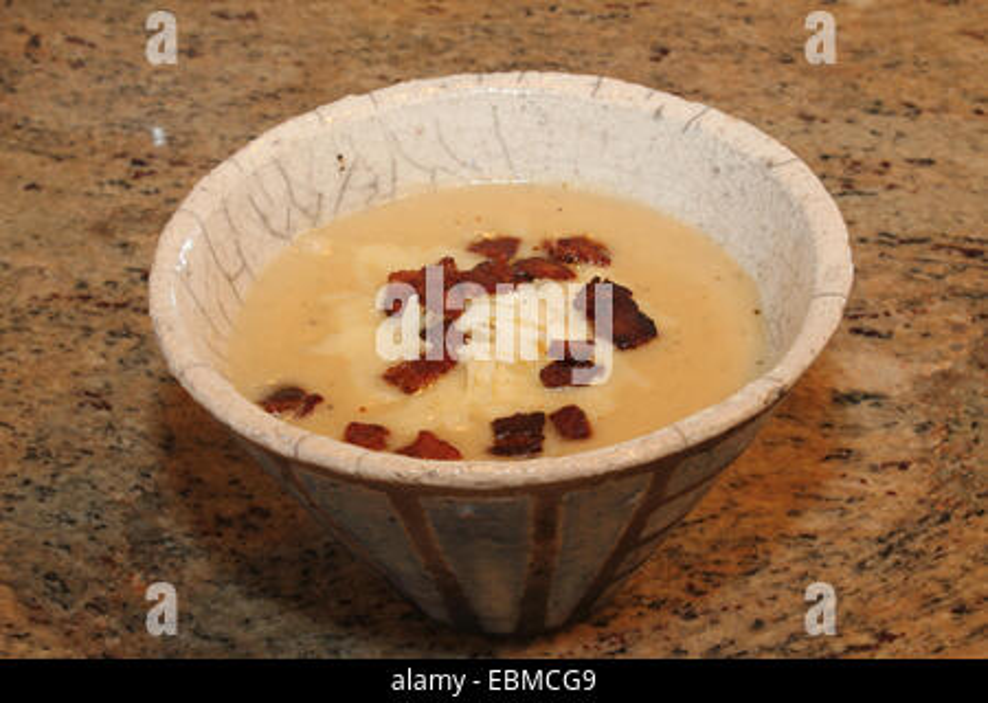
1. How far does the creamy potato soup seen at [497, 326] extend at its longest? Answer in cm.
11.9
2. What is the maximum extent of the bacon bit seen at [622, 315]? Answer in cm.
1.9
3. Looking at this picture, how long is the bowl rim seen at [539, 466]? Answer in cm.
13.7
